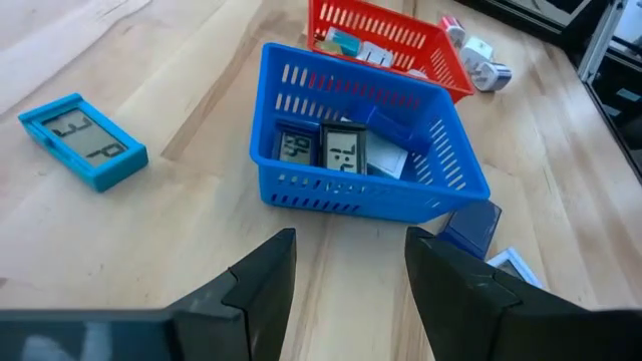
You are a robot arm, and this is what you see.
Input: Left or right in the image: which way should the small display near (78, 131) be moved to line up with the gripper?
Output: right
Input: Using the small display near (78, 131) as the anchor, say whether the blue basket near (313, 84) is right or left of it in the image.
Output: right
